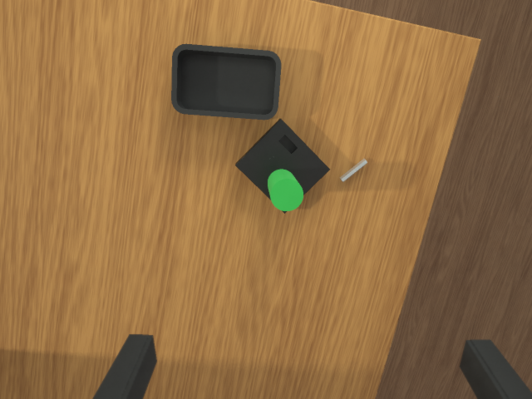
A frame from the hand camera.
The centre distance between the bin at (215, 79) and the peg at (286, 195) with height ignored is 10.6 centimetres.
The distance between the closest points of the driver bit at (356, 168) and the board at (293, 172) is 1.7 centimetres.
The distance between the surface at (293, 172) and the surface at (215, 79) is 11.5 centimetres.
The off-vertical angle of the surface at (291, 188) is 90°.
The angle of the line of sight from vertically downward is 13°.
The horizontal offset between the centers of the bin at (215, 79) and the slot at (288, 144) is 7.9 centimetres.
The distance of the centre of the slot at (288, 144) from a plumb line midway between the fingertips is 5.1 centimetres.
